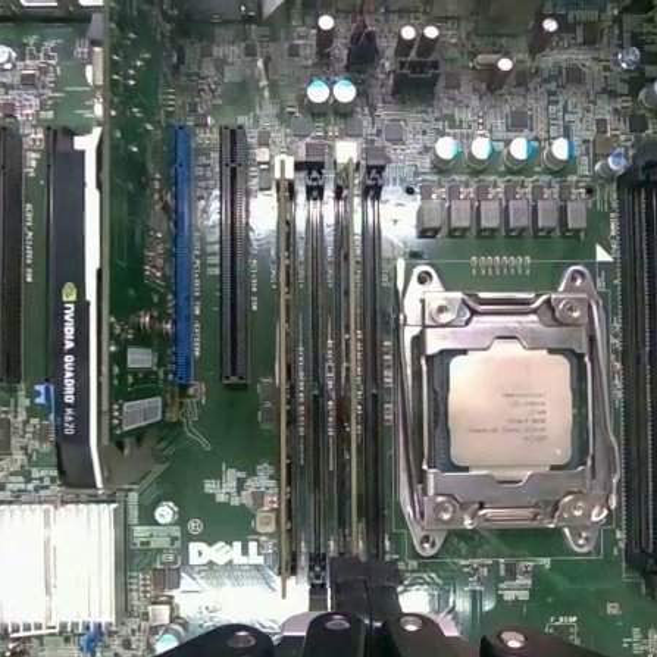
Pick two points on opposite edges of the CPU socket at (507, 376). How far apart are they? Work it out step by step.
True span ≈ 8.2 cm
Opposite edges: (506, 293), (509, 526)
Span in pixels = √((509 − 506)² + (526 − 293)²) = 233 px
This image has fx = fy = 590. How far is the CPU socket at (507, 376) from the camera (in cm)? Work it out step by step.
Depth = focal length × true span ÷ span in pixels = 590 × 8.2 ÷ 233 = 20.8 cm
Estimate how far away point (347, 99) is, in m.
0.202
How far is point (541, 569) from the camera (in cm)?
20.7
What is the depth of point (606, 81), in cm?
21.3
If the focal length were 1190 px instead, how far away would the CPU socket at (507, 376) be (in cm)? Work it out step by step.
Depth = focal length × true span ÷ span in pixels = 1190 × 8.2 ÷ 233 = 41.9 cm
